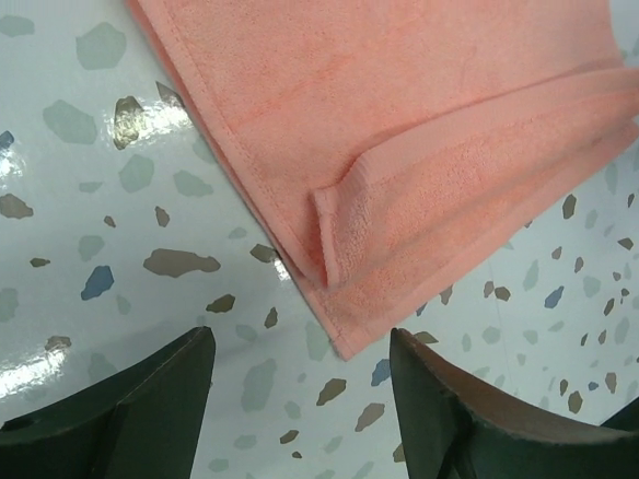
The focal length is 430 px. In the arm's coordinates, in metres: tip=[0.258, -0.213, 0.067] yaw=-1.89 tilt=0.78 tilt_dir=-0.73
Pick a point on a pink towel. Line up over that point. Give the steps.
Pink towel: at (393, 136)
Going straight down, the gripper lands at: (258, 302)
Error right in the picture: about 0.068 m
Error up in the picture: about 0.079 m
Picture right, in the arm's axes = (cos(yaw), sin(yaw)) = (cos(-1.89), sin(-1.89)) = (-0.314, -0.949)
Picture up, in the arm's axes = (-sin(yaw), cos(yaw)) = (0.949, -0.314)
Move = error right * picture right + error up * picture up = 0.068 * (-0.314, -0.949) + 0.079 * (0.949, -0.314) = (0.054, -0.089) m
New position = tip + move = (0.258, -0.213) + (0.054, -0.089) = (0.312, -0.302) m
Distance to move = sqrt(0.054^2 + (-0.089)^2) = 0.104 m
Lined up before the move (within 0.02 m)? 0.104 >= 0.02, so no
